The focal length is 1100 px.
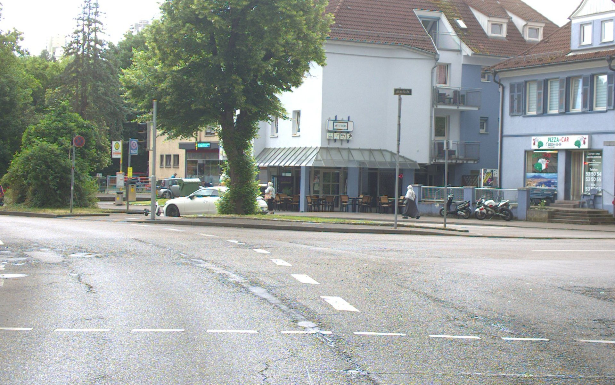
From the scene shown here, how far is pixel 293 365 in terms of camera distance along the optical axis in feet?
28.6

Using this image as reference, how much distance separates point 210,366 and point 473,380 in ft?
6.74

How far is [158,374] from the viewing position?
8.27 m

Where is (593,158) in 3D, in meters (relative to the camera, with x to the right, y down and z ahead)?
(12.99, -1.36, 49.59)

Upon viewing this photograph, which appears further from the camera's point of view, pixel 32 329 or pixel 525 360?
pixel 32 329

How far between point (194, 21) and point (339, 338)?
2653cm

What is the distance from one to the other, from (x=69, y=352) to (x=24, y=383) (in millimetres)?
1621

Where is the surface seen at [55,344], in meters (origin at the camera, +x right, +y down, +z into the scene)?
(-2.20, 1.36, 9.67)

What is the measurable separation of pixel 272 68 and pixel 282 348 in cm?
2801

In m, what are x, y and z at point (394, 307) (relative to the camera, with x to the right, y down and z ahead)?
(1.05, 1.39, 13.00)

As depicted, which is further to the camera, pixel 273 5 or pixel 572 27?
pixel 572 27

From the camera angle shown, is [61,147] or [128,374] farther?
[61,147]

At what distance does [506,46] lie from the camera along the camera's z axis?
61065 mm

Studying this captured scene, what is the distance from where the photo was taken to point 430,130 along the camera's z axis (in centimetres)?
5830

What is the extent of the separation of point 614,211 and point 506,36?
1750cm

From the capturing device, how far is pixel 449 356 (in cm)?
946

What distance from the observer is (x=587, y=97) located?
165 feet

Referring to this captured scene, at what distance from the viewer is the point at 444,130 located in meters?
59.1

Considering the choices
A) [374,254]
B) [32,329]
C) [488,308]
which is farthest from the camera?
[374,254]

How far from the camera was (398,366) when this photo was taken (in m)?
8.80

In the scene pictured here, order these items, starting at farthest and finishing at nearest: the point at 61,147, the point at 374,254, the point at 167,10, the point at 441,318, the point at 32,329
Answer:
the point at 61,147
the point at 167,10
the point at 374,254
the point at 441,318
the point at 32,329

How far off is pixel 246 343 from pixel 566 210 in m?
40.1

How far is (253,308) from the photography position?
41.1ft
